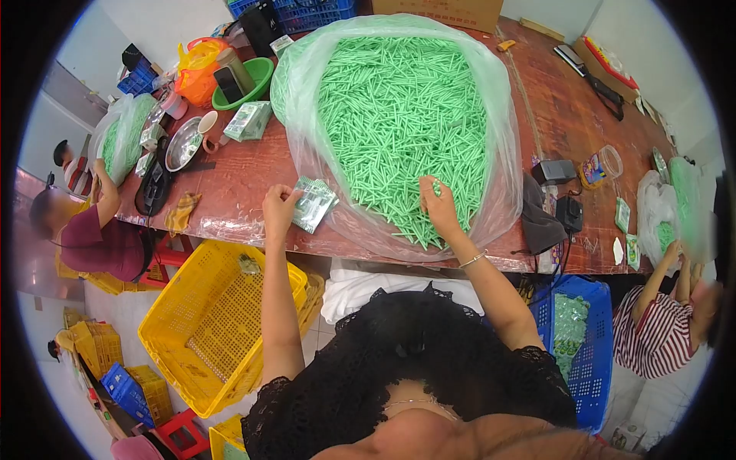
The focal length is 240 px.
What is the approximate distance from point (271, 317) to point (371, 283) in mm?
272

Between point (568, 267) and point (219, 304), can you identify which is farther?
point (219, 304)

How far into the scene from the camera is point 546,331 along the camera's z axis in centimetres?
51.5

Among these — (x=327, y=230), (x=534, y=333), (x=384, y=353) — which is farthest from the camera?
(x=327, y=230)

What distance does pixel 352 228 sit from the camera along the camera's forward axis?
0.510m

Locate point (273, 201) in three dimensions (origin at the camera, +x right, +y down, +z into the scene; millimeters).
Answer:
(-204, -61, 446)

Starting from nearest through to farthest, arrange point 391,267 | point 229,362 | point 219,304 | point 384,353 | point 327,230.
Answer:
point 384,353
point 327,230
point 391,267
point 229,362
point 219,304

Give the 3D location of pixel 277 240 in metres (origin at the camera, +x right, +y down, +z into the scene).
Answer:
(-0.184, 0.019, 0.422)

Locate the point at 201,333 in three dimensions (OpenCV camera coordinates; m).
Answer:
(-0.757, 0.449, 0.753)

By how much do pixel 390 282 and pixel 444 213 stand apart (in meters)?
0.257

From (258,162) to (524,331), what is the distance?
0.717 m

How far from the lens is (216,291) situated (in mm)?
826

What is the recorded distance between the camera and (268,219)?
44.0 centimetres

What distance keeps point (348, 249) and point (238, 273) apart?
0.710 metres

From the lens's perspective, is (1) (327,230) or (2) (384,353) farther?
(1) (327,230)

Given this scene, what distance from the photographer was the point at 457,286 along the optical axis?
0.573 metres

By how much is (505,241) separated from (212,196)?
78.9 centimetres

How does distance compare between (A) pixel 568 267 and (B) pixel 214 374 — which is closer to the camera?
(A) pixel 568 267

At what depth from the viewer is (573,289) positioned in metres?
0.642

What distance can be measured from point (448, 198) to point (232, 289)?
954 mm

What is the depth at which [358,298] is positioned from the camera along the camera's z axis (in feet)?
1.846

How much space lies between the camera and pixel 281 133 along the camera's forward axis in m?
0.582

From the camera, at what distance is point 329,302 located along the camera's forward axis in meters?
0.584
